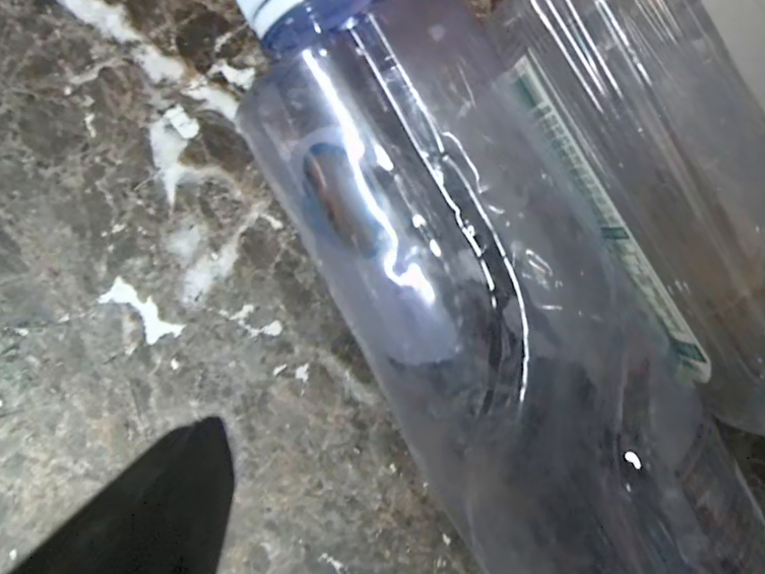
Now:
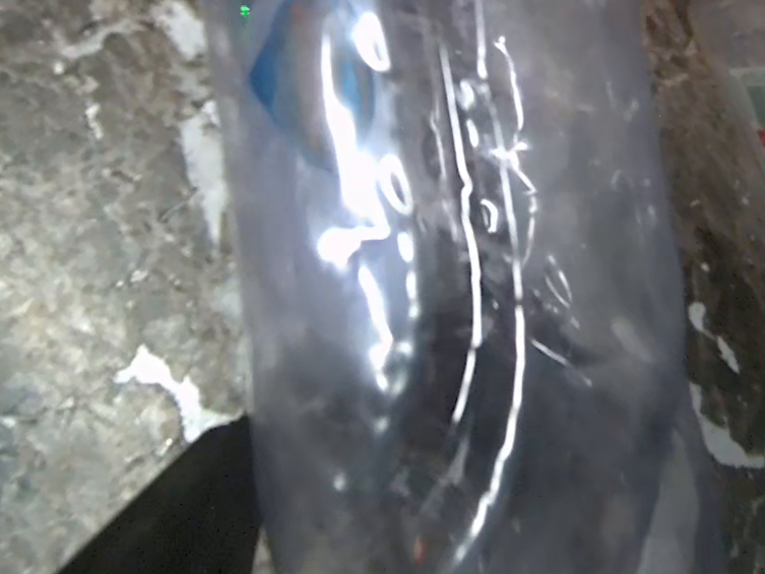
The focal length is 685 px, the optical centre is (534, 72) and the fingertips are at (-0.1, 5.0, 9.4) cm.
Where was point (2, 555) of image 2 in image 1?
[14, 427]
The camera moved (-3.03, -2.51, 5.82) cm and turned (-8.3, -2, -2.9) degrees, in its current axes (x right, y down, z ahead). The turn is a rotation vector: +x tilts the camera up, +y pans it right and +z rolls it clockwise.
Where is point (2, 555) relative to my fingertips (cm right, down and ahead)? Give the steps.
Match in image 1: (14, 427)
Lens distortion: small
Without the rotation = (14, 427) rotated by (8.3, 2, 2.9) degrees = (65, 279)
Disparity in y = 279 − 555 = -276 px
Pixels from centre = 279 − 72 = 207 px
Depth = (focal length × move down − pixels from centre × move ahead) ÷ disparity = (685 × (-2.51) − 207 × 5.82) ÷ (-276) = (-1719.35 − 1204.74) ÷ (-276) = -2924.09 ÷ (-276) = 10.6 cm
Right of the camera ≈ -8.3 cm
Down from the camera ≈ 7.0 cm
From the fingertips = (right, down, depth) − fingertips = (-8.3, 7.0, 10.6) − (-0.1, 5.0, 9.4) = (-8.2, 2.0, 1.2) cm
Between the fingers? no
